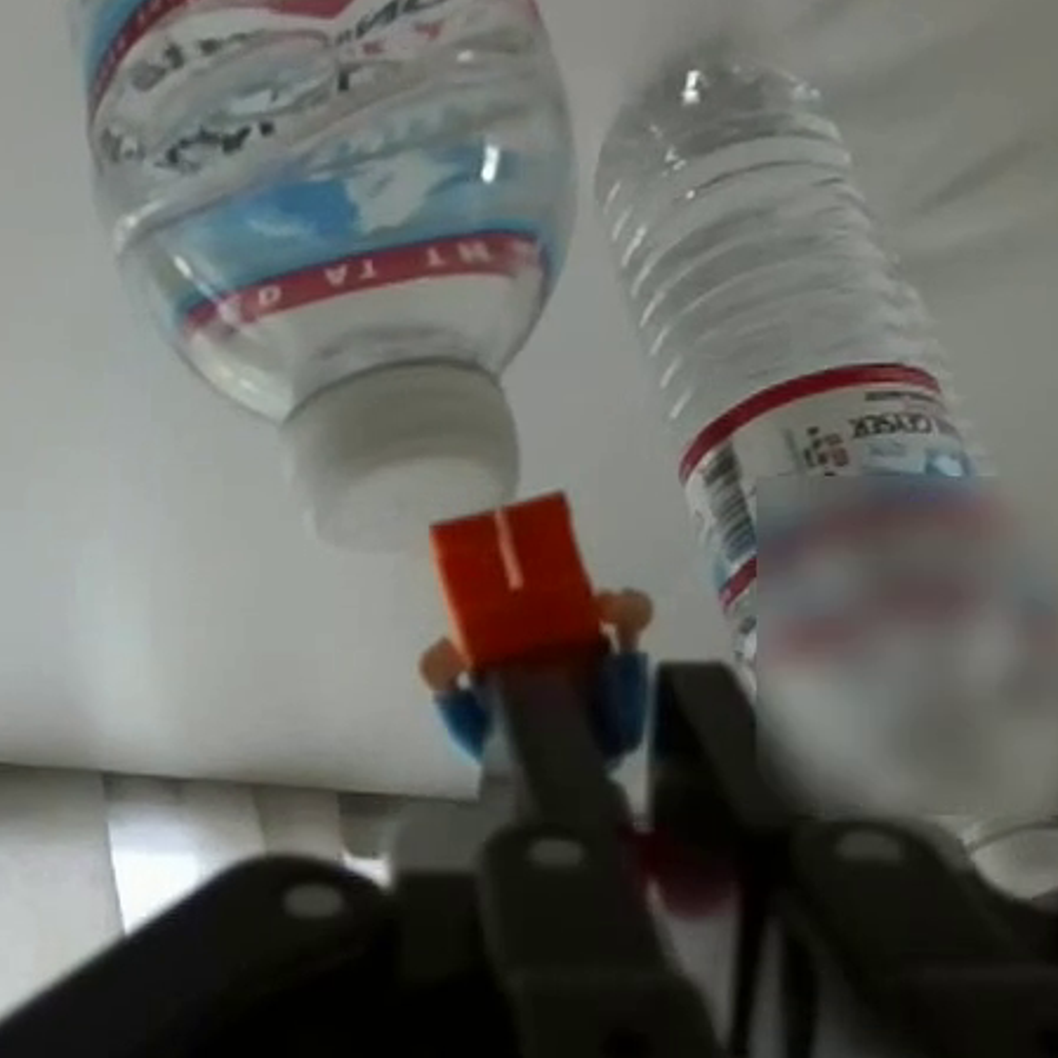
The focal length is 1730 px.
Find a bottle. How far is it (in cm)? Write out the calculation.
Location: (302, 12)
Opposite edges: (93, 148), (556, 76)
Size in pixels = sqrt((556 - 93)**2 + (148 - 76)**2) = 469 px
True size ~ 6.0 cm
Depth = focal length * true size / size in pixels = 1730 * 6.0 / 469 = 22.1 cm
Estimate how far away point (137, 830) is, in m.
0.799
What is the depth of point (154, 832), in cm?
80.3
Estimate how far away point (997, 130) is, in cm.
47.3
